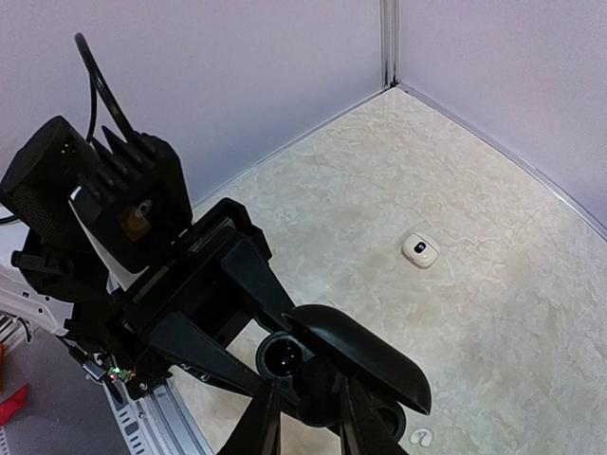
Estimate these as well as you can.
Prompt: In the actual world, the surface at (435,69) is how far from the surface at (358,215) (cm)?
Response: approx. 38.6 centimetres

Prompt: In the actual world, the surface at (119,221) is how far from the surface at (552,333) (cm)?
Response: approx. 52.2 centimetres

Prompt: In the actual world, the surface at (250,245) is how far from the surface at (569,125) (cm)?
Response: approx. 57.4 centimetres

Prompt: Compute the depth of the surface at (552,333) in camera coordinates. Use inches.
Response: approx. 14.1 inches

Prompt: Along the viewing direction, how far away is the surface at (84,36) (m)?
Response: approx. 0.314 metres

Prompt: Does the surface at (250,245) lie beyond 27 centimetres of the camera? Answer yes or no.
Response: no

